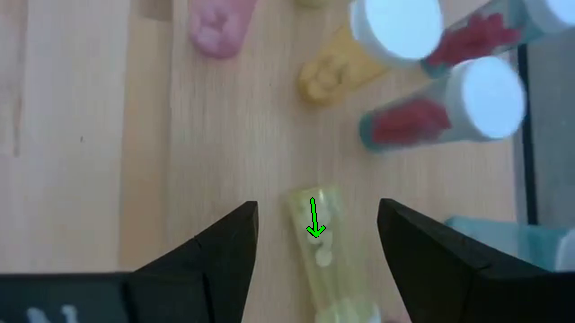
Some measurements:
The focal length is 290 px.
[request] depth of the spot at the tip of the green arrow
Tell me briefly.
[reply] Its depth is about 5.3 inches.
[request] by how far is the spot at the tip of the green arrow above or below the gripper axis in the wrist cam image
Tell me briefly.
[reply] 0.9 inches down in the wrist view.
